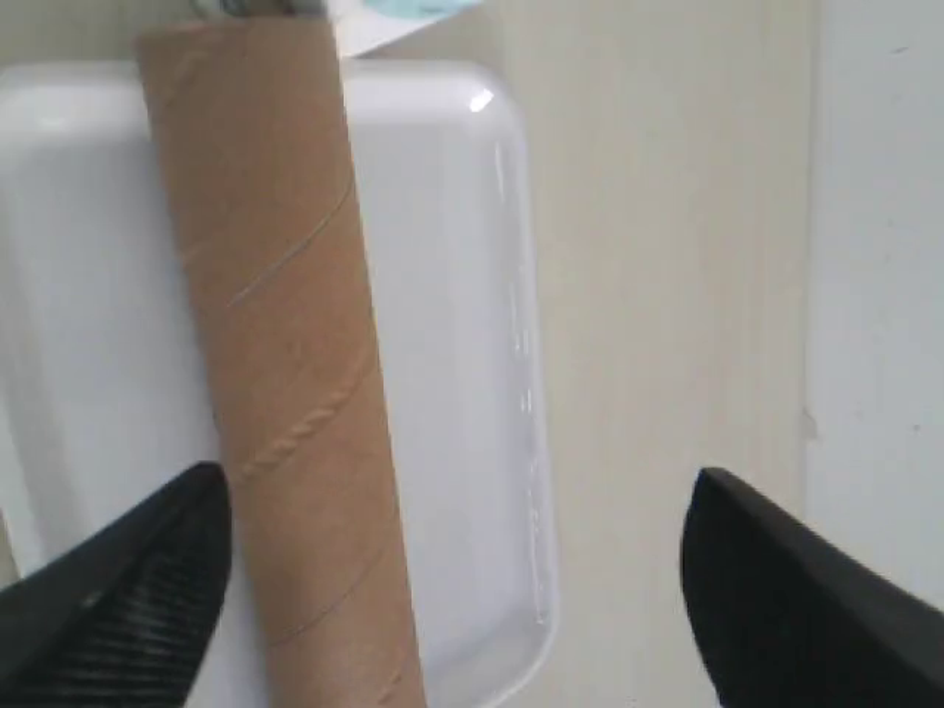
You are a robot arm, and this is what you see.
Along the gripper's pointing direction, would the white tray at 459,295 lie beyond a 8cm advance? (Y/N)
Y
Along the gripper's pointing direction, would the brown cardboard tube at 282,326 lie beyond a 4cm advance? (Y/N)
Y
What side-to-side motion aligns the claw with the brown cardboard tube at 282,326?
Left by 4.7cm
